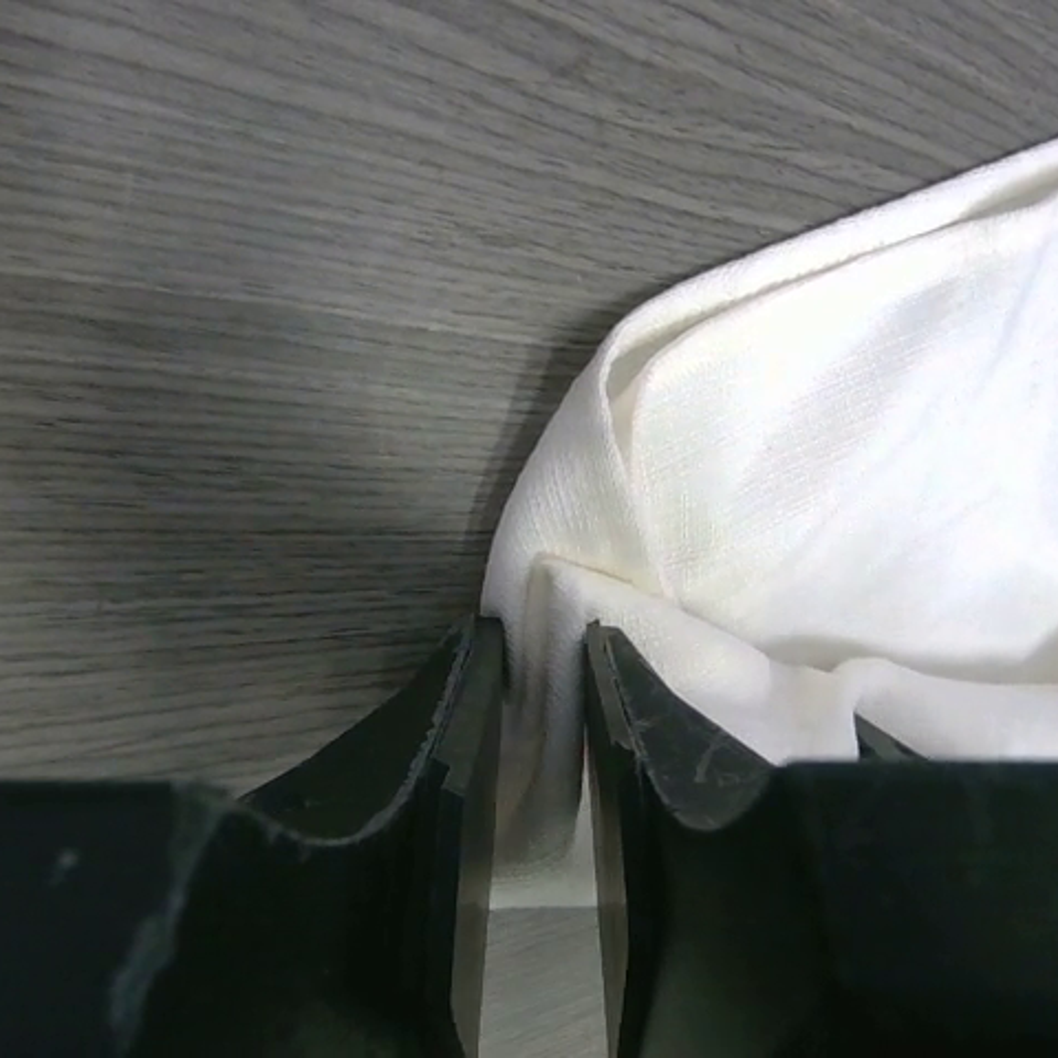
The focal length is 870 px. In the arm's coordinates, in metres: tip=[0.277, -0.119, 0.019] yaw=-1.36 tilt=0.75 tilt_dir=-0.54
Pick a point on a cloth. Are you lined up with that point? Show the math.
Cloth: pixel (829, 474)
Going straight down, the gripper lands at: (540, 639)
Error right in the picture ≈ 0.076 m
Error up in the picture ≈ 0.016 m
Picture right, in the arm's axes = (cos(yaw), sin(yaw)) = (cos(-1.36), sin(-1.36)) = (0.209, -0.978)
Picture up, in the arm's axes = (-sin(yaw), cos(yaw)) = (0.978, 0.209)
Move = error right * picture right + error up * picture up = 0.076 * (0.209, -0.978) + 0.016 * (0.978, 0.209) = (0.032, -0.071) m
Target = tip + move = (0.277, -0.119) + (0.032, -0.071) = (0.309, -0.190) m
Length of the move = sqrt(0.032^2 + (-0.071)^2) = 0.078 m
Lined up (within 0.02 m)? 0.078 >= 0.02, so no
